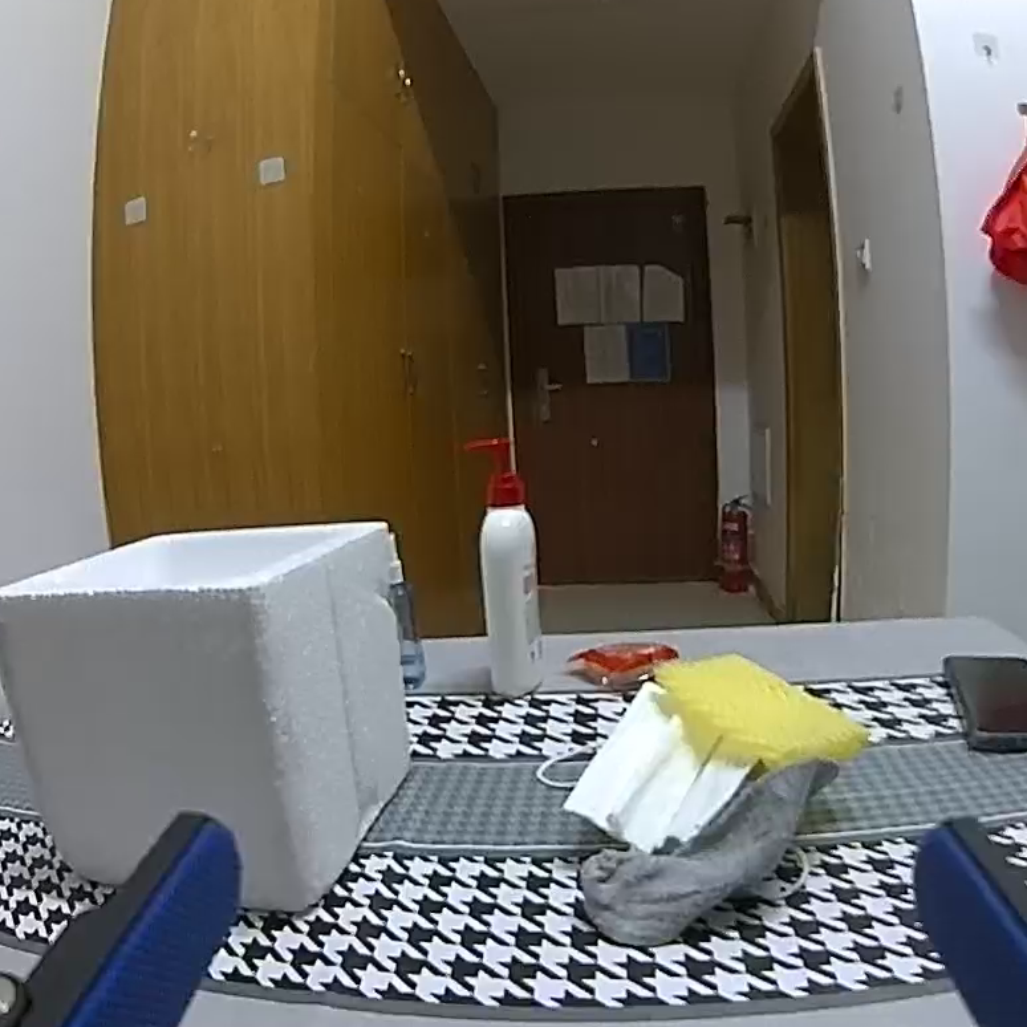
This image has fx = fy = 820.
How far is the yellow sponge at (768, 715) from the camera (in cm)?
46.0
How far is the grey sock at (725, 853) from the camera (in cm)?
36.3
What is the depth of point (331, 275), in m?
1.671
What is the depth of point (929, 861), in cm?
10.5
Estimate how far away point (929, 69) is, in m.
1.277
